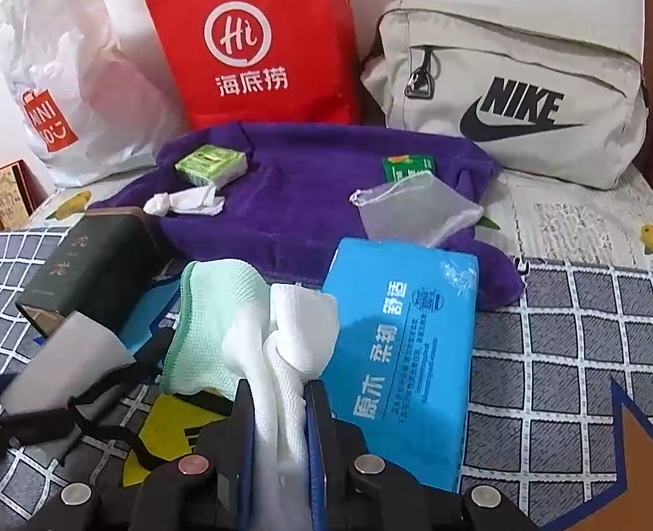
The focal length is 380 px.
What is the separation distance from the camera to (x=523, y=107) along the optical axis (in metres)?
0.34

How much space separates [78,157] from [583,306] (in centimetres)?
60.3

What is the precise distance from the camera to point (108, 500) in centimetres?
6.0

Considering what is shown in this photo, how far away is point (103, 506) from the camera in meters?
0.06

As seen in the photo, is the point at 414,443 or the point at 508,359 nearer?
the point at 414,443

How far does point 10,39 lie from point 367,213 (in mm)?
498

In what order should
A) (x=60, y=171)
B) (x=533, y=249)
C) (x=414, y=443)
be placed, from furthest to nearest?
(x=60, y=171) → (x=533, y=249) → (x=414, y=443)

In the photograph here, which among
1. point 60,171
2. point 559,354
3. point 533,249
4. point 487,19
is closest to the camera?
point 559,354

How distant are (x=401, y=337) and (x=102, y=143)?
1.526 ft

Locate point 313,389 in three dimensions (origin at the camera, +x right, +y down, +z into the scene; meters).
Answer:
(-0.003, 0.037, 0.109)

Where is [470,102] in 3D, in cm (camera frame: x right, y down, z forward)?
(15.5, -17.1, 35.5)

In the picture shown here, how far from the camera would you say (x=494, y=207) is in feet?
1.11

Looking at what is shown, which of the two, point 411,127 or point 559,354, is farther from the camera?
point 411,127

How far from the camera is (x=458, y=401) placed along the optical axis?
0.15 meters

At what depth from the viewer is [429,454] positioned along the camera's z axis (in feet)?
0.45

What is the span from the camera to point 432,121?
38.5 centimetres

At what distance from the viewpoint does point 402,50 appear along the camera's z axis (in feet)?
1.25

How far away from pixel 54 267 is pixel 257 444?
0.26 meters

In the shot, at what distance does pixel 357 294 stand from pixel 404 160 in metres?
0.23

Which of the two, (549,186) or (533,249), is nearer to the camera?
(533,249)

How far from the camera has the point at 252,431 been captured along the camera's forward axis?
0.09m

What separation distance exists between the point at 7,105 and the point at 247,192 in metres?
0.71

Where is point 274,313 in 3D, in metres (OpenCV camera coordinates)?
(-0.018, 0.017, 0.132)
